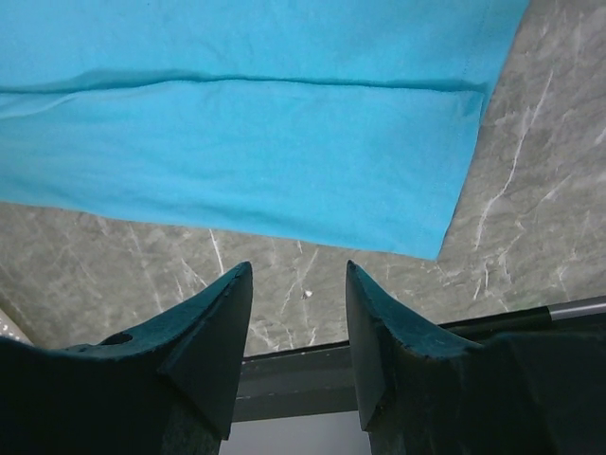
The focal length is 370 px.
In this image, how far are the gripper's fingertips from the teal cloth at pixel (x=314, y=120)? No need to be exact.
13 cm
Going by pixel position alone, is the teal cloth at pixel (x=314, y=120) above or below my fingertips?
above
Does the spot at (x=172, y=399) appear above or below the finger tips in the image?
below
